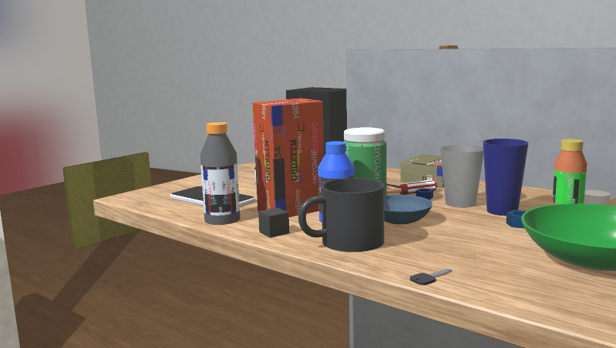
**depth of the cup at <503, 173>**
35.2 inches

**nearer the camera? point <345, 300> or the key at <428, 277>**
the key at <428, 277>

**In three-dimensional space, how far apart are point <207, 216> and the cup at <503, 173>?**
17.5 inches

**Camera-to-point <271, 227> range?**
33.1 inches

**Quick sanity check: the bottle at <220, 177> more than 20 inches out from the camera? True or false?**
true

**Give the depth of the mug at <348, 215> relative to the camera.**
30.2 inches

